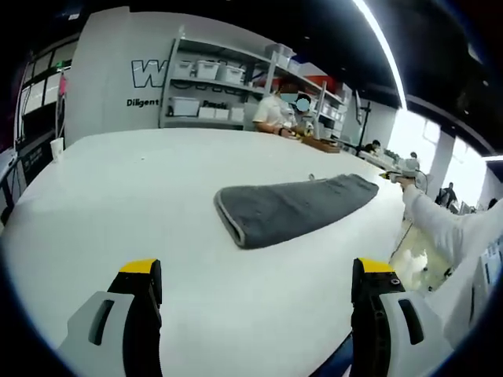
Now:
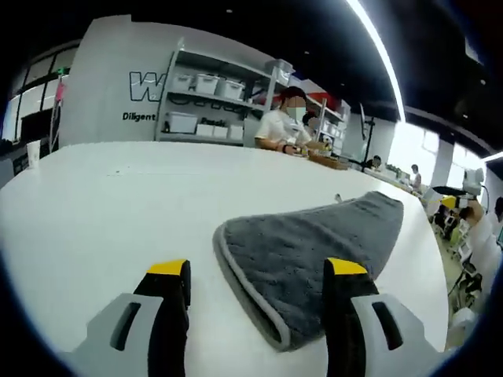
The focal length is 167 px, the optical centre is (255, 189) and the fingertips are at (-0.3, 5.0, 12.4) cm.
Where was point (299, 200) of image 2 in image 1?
[281, 177]
